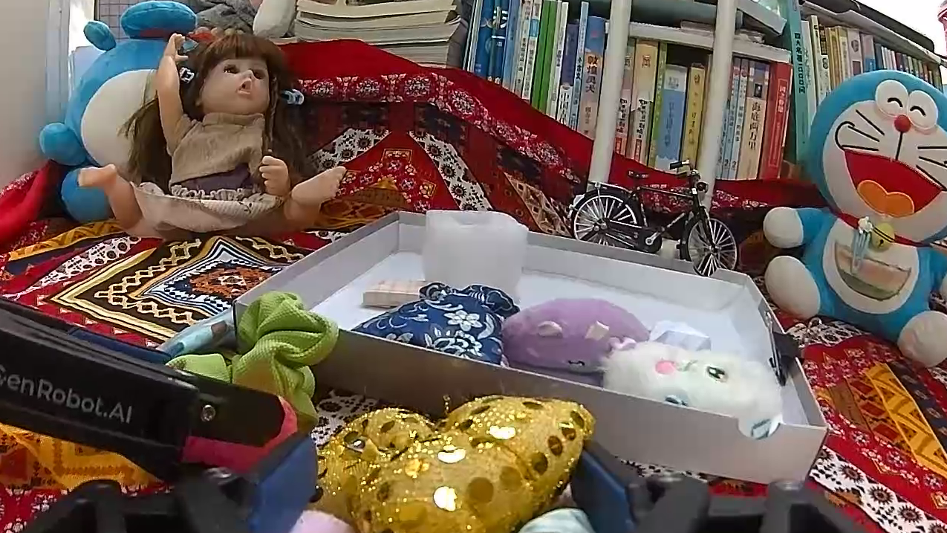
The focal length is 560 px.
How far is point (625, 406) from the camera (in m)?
0.222
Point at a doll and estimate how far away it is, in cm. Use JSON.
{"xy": [203, 171], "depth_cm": 44.7}
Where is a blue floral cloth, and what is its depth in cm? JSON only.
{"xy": [454, 322], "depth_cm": 27.8}
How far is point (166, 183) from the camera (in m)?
0.480
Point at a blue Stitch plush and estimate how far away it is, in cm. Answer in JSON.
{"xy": [116, 84], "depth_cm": 46.2}
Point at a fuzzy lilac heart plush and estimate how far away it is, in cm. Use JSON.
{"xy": [566, 332], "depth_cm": 26.3}
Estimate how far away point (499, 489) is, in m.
0.112
